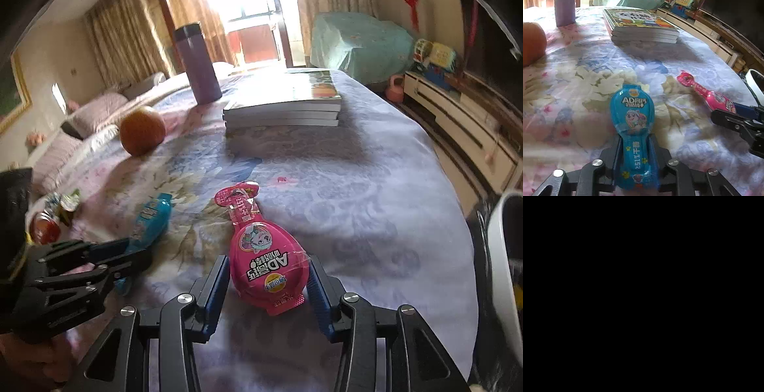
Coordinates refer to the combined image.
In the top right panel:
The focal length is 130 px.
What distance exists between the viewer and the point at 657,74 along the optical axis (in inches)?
7.63

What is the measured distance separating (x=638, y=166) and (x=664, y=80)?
0.13 m

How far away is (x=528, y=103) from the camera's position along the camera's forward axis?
0.390ft

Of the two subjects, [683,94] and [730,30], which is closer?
[683,94]

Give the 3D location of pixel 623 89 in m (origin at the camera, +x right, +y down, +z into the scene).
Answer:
(-0.019, -0.009, 0.125)

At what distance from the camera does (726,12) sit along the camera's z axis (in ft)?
3.23

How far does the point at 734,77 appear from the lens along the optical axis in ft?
0.80

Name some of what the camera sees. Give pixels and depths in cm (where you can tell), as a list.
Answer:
- pale floral quilt (565, 91): 14.3 cm
- orange round fruit (525, 43)
- dark liner (761, 88)
- blue plastic spoon-shaped snack wrapper (632, 112): 11.2 cm

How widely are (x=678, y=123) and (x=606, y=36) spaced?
0.23m

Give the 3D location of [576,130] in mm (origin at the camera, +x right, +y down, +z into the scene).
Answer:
(-65, 31, 116)

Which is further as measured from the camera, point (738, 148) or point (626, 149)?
point (738, 148)

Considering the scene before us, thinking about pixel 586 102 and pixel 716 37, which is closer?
pixel 586 102

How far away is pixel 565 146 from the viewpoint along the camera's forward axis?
0.10 metres

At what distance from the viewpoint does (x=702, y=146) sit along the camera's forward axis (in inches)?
5.16

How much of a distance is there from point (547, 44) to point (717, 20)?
1.57 meters

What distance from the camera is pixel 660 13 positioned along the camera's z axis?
1.48 metres

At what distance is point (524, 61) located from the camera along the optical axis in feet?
0.51

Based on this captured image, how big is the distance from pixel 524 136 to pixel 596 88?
0.10m
